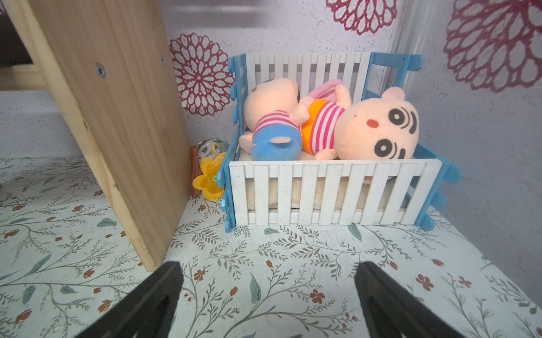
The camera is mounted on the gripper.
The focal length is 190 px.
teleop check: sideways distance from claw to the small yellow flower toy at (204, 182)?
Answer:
0.114 m to the left.
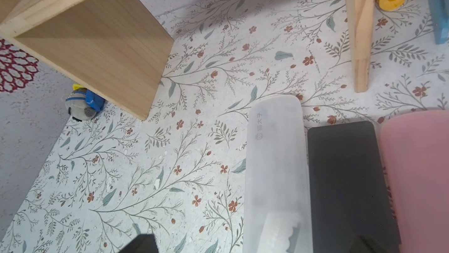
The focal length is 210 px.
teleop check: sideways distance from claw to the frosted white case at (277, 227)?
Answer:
0.026 m to the right.
